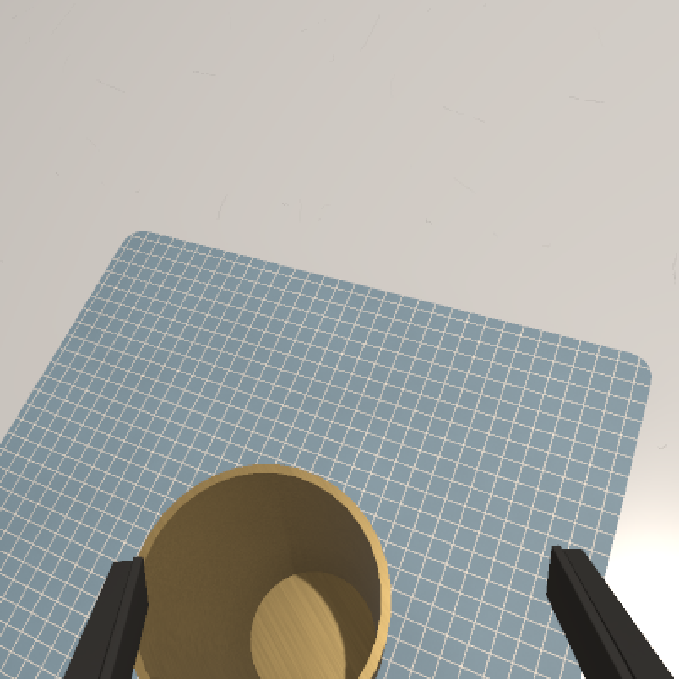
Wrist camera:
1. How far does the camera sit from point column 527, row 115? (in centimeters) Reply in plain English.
Its depth is about 44.1 cm.
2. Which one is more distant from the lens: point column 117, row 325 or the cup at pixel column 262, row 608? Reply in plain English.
Point column 117, row 325 is further away.
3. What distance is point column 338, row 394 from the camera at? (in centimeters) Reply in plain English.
About 37.3 cm.
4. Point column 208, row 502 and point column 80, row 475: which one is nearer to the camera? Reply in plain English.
Point column 208, row 502, by the look of it.
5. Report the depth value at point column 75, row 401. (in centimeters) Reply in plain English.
It's 39.5 cm away.
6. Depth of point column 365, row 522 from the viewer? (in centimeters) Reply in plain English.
About 24.0 cm.
